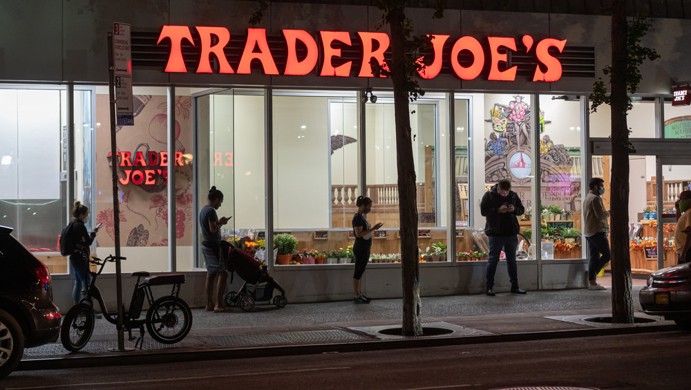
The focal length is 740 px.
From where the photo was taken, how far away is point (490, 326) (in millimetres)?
11008

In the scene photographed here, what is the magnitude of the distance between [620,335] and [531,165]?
234 inches

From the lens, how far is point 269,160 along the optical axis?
46.7 feet

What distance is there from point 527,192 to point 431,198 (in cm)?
206

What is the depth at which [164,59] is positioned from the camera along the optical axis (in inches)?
537

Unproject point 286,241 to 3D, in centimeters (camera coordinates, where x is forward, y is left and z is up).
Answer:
(1442, 115, -90)

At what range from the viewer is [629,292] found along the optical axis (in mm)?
11258

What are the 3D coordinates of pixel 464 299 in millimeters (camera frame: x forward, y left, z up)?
(14289, -2277, -2012)

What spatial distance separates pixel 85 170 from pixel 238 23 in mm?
3969

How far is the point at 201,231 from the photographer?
14438 mm

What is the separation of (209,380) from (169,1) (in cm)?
832

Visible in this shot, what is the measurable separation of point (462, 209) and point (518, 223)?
118 cm

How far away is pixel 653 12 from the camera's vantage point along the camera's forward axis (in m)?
16.4

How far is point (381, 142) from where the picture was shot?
51.1 feet

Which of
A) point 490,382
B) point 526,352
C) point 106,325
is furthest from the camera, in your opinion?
point 106,325

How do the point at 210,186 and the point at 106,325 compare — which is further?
the point at 210,186

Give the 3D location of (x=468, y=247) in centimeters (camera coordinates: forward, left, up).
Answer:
(1546, -255, -108)

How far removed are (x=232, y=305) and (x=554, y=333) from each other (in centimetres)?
583

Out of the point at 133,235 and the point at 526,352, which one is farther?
the point at 133,235

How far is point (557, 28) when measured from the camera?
15570mm

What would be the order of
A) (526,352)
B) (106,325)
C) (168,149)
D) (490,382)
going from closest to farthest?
(490,382) < (526,352) < (106,325) < (168,149)

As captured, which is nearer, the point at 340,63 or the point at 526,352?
the point at 526,352

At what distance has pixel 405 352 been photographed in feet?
31.2
